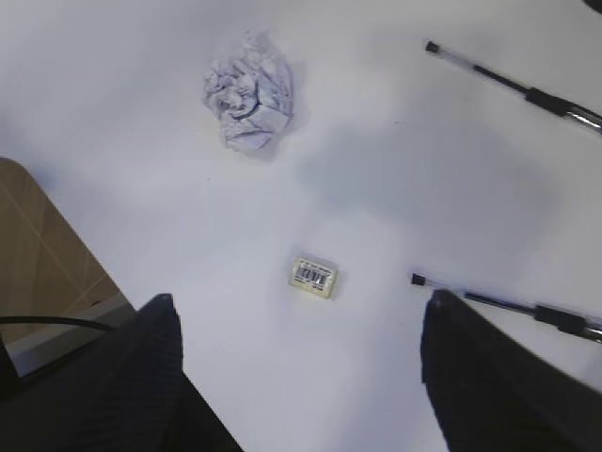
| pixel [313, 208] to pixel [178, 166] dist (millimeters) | 120 |
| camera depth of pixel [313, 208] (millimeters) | 358 |
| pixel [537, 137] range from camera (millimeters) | 342 |
